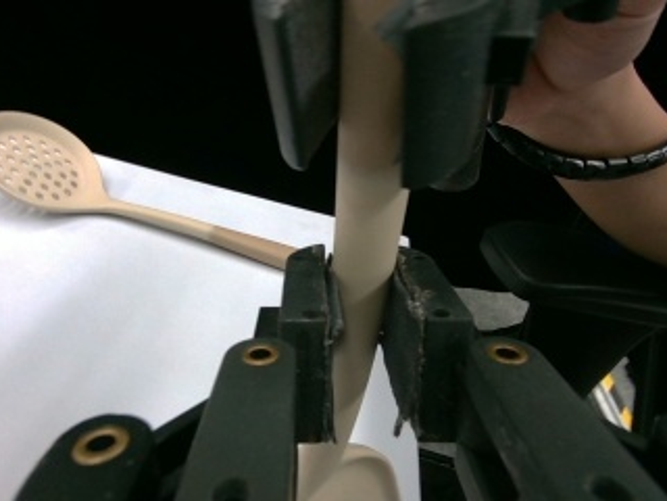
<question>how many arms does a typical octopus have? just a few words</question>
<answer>eight arms</answer>
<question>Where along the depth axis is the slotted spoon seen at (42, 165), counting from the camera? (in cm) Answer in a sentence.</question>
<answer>Seen from the camera, the slotted spoon seen at (42, 165) lies at a depth of 38.3 cm.</answer>
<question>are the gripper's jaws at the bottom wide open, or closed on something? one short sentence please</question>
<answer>the jaws are closed on a beige handle-like object.</answer>
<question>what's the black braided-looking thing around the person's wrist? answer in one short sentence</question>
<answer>it's a black bracelet.</answer>
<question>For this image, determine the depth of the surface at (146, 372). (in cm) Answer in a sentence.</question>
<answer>The surface at (146, 372) sits 28.2 cm from the camera.</answer>
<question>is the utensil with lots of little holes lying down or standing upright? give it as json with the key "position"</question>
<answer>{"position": "lying down"}</answer>
